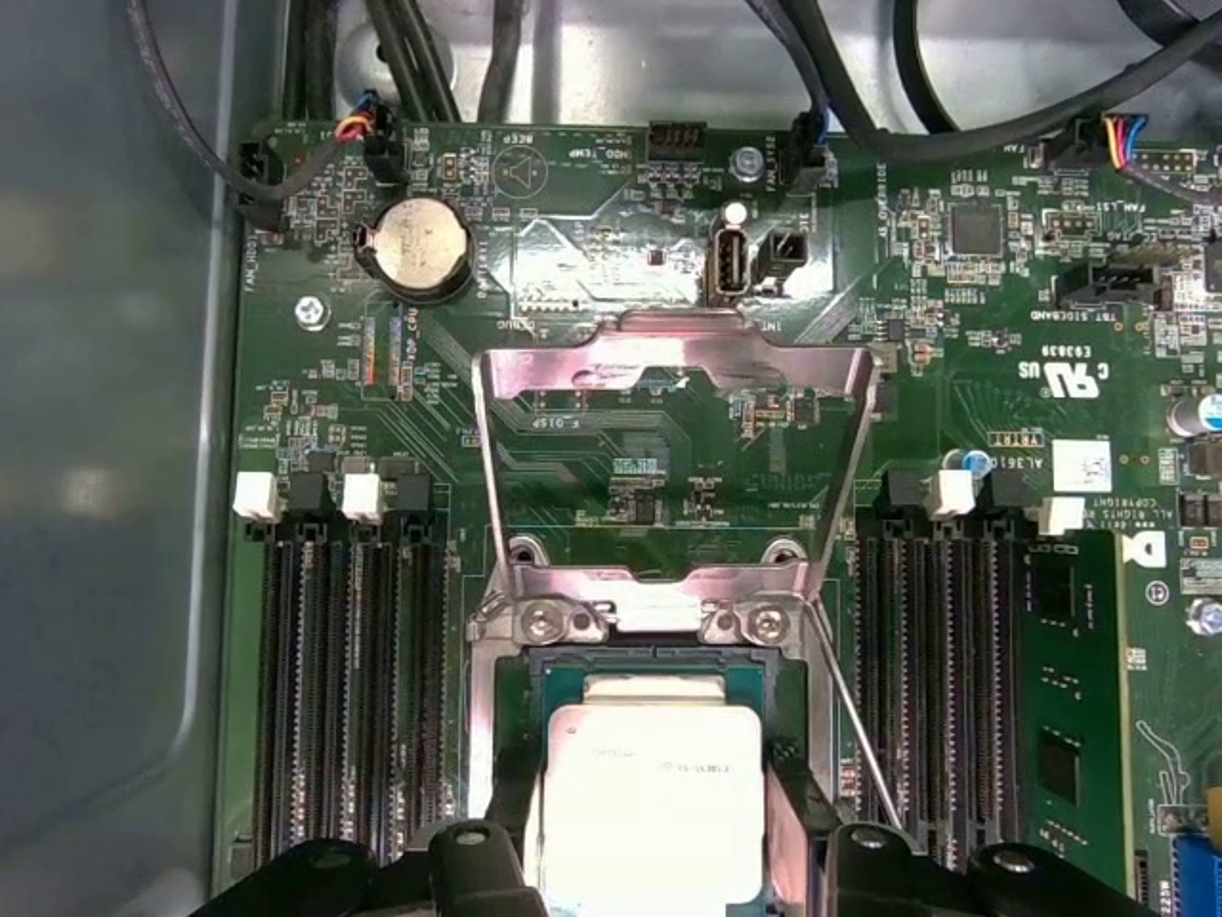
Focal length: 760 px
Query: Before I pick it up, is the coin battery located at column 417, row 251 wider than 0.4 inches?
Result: Yes.
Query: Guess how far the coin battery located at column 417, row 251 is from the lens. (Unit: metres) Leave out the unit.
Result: 0.160
